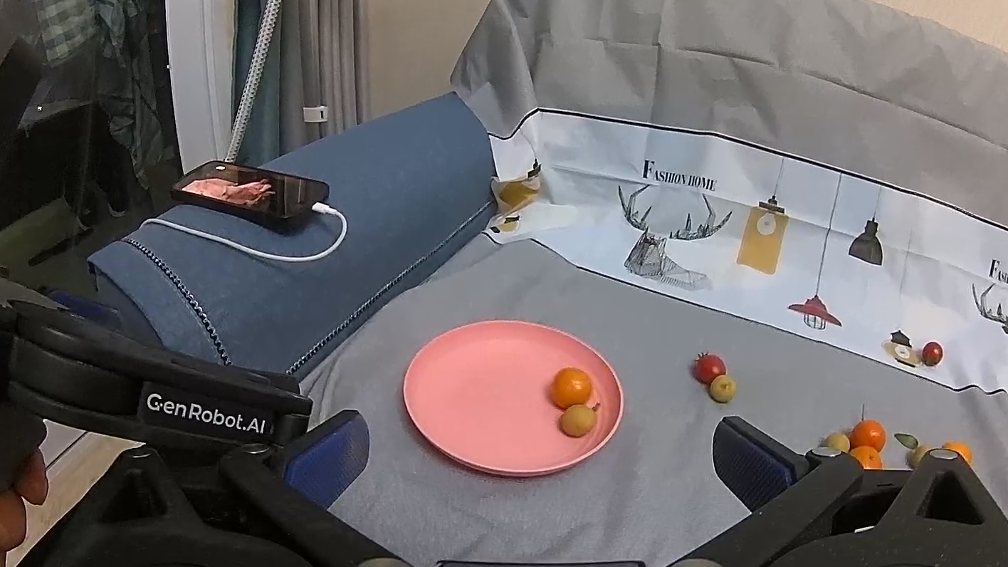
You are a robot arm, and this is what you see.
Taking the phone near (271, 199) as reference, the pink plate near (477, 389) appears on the right side in the photo.
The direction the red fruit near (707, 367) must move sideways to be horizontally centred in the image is left.
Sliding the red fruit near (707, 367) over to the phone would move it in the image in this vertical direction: up.
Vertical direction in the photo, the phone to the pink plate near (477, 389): down.
